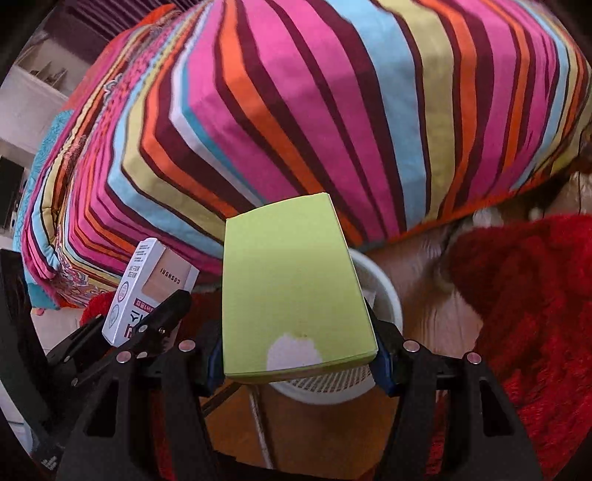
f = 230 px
**How far from the camera would you say the spot at pixel (296, 294) is? Answer in a sentence.**
I'd say 8.9 cm.

**camera to the spot at pixel (315, 49) distance pls
Answer in a sentence.**
I'd estimate 10.2 cm.

**The spot at pixel (276, 307) — depth? Answer in a sentence.**
It's 8.7 cm away.

**How far would I have to move to get from the spot at pixel (296, 294) to the spot at pixel (276, 307) in a straight line? Answer in a sentence.**
That's roughly 1.0 cm.

**depth of the spot at pixel (127, 125)
Tell me briefly.**
Somewhere near 17.8 cm.

**Depth of the spot at pixel (254, 258) from the viewer? Tell me briefly.**
Estimated at 10.1 cm.

**How far apart, point to point, are the spot at pixel (315, 49) and the spot at pixel (392, 279)? Tell me briefly.**
Roughly 49.3 cm in a straight line.

**What is the Euclidean distance between the spot at pixel (127, 125) and the spot at pixel (254, 258)? Answer in a sentence.**
It's about 24.2 cm.

